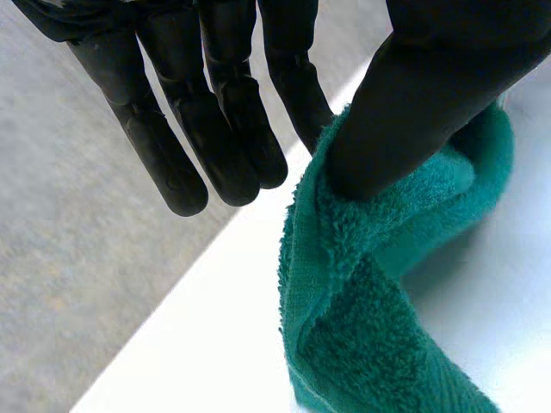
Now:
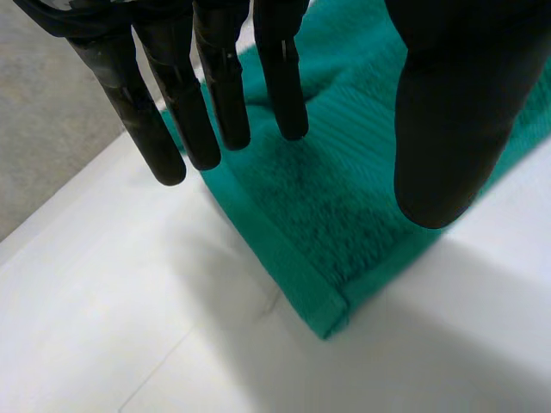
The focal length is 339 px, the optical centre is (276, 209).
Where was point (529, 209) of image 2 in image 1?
out of view
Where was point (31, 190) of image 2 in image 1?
[72, 384]
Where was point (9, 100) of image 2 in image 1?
[55, 309]
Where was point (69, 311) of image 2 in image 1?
out of view
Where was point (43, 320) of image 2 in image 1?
out of view
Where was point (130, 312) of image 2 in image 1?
out of view
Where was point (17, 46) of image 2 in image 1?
[63, 262]
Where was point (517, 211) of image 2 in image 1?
out of view
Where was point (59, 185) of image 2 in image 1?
[97, 373]
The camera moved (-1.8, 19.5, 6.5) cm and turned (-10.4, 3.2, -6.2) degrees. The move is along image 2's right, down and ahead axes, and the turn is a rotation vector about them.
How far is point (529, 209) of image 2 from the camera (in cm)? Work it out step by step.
In image 1: out of view, so can't triangulate
Depth by eye: about 13.2 cm
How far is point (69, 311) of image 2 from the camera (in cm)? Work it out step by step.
In image 1: out of view, so can't triangulate
Depth by eye: about 24.8 cm
